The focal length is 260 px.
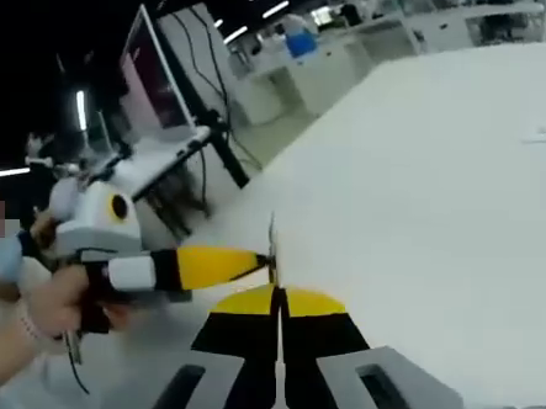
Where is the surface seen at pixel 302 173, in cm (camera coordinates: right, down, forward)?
(4.9, -5.2, 43.1)

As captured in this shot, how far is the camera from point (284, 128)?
3057mm

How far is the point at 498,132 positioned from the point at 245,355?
1.270ft

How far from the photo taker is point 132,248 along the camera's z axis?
214mm

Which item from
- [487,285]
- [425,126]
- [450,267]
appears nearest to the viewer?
[487,285]

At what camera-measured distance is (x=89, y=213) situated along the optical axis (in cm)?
17.6

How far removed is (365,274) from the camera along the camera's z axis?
222 mm

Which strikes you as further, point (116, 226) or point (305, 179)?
point (305, 179)

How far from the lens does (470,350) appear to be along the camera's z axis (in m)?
0.119

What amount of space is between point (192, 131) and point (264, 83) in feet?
10.396

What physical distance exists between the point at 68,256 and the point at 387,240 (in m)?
0.295

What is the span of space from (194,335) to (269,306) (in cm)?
20.8

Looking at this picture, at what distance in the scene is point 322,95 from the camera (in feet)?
8.332

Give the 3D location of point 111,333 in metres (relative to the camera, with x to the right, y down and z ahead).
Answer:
(-0.244, 0.205, 0.308)

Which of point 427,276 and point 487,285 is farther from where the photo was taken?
point 427,276

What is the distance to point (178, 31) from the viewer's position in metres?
3.433

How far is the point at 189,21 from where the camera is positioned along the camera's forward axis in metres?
3.452

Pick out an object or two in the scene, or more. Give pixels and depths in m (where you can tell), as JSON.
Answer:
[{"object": "packet", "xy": [271, 249]}, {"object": "table", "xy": [484, 208], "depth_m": 0.193}]
